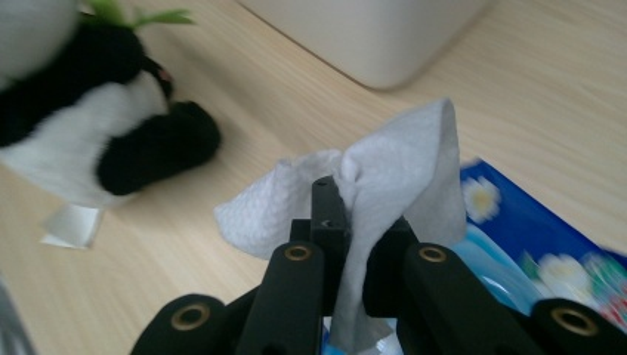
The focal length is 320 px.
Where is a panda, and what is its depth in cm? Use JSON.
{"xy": [98, 136], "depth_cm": 19.9}
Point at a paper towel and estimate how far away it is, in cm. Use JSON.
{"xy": [395, 172], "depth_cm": 9.3}
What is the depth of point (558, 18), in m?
0.273
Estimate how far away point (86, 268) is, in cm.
25.9
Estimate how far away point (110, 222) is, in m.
0.272
